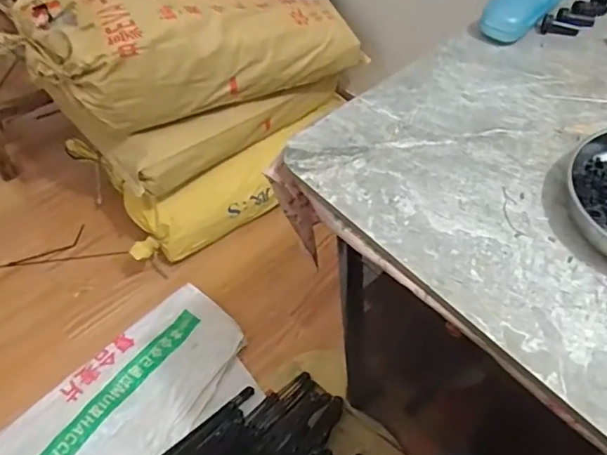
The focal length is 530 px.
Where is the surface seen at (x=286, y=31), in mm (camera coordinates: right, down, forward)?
(-34, -433, 1154)

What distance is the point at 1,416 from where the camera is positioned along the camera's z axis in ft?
4.073

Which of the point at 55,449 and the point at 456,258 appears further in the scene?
the point at 55,449

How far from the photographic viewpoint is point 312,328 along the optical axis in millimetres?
1195

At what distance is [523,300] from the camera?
0.352m

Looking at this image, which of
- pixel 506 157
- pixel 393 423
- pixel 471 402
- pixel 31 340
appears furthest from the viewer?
pixel 31 340

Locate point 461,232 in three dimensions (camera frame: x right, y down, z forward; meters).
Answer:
(0.121, 0.003, 0.390)

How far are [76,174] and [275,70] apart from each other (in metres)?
0.664

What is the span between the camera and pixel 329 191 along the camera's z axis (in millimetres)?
427

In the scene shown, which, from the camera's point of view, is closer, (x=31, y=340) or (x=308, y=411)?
(x=308, y=411)

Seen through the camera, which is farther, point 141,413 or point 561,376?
point 141,413

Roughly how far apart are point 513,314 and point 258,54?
3.006ft

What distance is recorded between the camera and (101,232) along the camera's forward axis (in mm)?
1433

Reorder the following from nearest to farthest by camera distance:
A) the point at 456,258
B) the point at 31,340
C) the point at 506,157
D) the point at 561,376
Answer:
the point at 561,376, the point at 456,258, the point at 506,157, the point at 31,340

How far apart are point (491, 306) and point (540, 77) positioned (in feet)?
0.870

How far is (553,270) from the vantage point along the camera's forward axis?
1.194 ft

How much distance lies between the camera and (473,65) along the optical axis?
512 millimetres

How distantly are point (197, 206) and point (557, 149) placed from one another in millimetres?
946

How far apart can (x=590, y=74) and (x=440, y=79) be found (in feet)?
0.497

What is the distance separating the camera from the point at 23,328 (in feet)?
4.173

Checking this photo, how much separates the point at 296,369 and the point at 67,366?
535 millimetres

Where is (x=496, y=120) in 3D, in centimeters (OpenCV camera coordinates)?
(17.6, -9.8, 46.2)

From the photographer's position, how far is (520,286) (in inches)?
14.14
